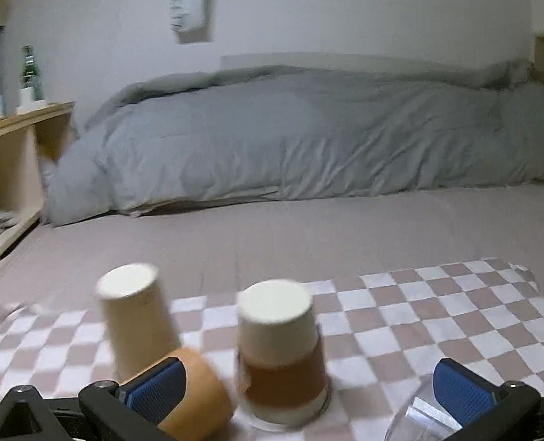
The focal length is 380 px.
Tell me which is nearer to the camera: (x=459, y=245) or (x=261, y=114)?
(x=459, y=245)

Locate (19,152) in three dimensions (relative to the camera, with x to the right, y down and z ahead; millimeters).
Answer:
(-737, -224, 908)

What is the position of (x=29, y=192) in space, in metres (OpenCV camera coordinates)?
(-0.724, -0.109, 0.955)

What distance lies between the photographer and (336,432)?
25.6cm

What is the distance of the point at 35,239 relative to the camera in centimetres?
81.1

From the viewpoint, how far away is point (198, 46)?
1.198 meters

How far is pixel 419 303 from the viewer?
40.6cm

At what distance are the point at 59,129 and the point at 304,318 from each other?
1299 millimetres

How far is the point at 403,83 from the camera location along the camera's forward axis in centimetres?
119.8

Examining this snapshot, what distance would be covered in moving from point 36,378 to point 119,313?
15.6 centimetres

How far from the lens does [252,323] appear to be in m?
0.248

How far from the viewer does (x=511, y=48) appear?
1301 millimetres

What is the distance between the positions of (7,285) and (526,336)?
2.790ft

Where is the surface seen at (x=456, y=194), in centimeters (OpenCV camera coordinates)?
(52.0, -8.7, 98.4)

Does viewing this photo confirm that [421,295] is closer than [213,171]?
Yes

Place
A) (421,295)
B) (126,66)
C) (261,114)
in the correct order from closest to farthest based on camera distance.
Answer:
(421,295) → (261,114) → (126,66)

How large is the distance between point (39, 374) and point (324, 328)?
0.317 metres

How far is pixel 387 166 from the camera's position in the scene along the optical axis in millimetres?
1023

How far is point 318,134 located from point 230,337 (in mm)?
749

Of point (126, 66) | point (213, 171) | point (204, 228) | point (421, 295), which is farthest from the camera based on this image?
point (126, 66)

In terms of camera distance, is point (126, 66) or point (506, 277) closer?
point (506, 277)

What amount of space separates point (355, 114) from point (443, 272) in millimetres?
736

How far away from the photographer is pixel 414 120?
1099 mm
